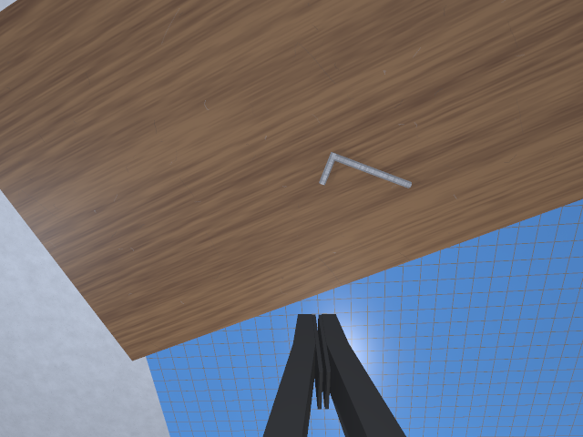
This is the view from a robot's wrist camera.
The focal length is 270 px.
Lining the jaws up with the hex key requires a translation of 42mm right and 49mm up.
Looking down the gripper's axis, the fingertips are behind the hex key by 115mm.
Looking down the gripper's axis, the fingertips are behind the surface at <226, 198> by 124mm.
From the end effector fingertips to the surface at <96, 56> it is 232mm.
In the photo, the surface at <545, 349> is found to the right of the gripper.
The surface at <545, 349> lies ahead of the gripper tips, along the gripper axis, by 113mm.
